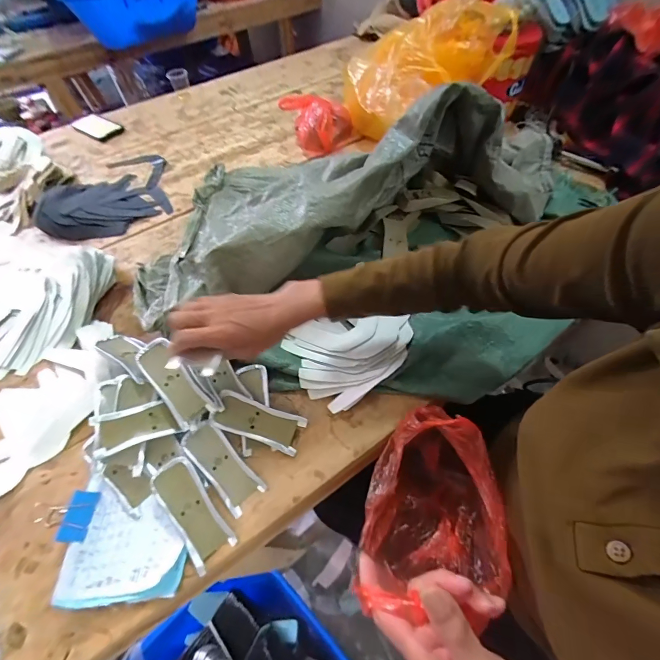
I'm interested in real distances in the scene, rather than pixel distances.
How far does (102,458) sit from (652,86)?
3.557 ft

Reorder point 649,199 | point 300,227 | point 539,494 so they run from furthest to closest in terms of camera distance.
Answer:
1. point 300,227
2. point 539,494
3. point 649,199

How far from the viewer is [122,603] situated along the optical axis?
13.72 inches

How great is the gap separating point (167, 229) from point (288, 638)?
887 mm

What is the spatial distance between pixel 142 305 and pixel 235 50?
2.429 meters

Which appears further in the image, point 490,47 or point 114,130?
point 114,130

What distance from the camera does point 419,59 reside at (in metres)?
0.661

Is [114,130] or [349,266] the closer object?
[349,266]

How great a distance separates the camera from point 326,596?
2.940 feet

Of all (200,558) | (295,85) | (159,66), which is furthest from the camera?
(159,66)

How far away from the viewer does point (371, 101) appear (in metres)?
0.709

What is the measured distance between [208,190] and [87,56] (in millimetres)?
1272

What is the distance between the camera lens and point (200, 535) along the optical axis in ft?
1.230

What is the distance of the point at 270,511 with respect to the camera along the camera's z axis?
385mm

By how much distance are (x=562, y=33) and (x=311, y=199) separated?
78.2 cm

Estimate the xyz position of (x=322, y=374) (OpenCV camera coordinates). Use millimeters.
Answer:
(-10, 62, 466)

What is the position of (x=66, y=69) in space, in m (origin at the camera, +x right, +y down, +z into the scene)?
(-1.067, -1.055, 1.354)

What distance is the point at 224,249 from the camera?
0.467 meters

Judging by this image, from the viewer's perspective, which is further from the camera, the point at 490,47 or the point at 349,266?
the point at 490,47

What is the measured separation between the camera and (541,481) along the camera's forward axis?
256 millimetres

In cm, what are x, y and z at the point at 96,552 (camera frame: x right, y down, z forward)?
(-26.0, 24.9, 37.4)

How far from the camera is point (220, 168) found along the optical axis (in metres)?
0.745

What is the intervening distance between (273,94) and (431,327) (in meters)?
0.954
